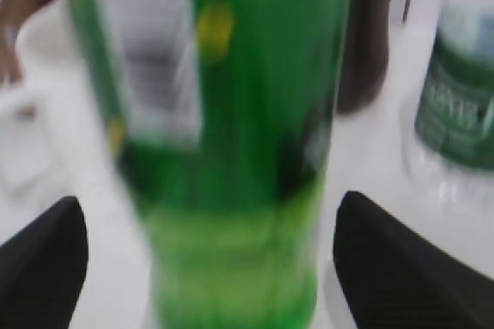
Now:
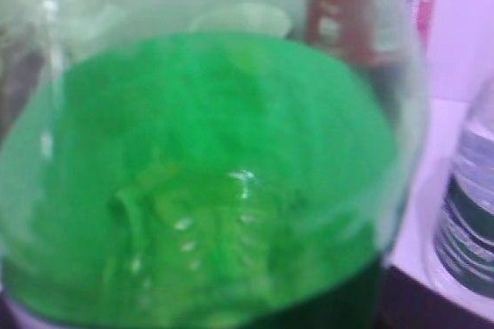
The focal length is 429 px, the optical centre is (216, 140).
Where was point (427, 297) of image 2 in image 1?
on the gripper
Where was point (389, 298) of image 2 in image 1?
on the gripper
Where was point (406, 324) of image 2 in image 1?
on the gripper
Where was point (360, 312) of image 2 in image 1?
on the gripper
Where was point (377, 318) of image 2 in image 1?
on the gripper
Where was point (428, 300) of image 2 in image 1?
on the gripper
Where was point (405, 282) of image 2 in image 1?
on the gripper
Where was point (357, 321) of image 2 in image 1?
on the gripper
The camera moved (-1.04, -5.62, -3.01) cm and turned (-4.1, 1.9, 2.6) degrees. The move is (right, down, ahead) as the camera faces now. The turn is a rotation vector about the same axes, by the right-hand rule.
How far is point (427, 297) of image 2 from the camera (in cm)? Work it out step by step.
Match in image 1: it moves with the camera, so can't triangulate
Estimated depth ≈ 7.2 cm
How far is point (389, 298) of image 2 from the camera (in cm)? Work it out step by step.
Match in image 1: it moves with the camera, so can't triangulate
Estimated depth ≈ 7.1 cm
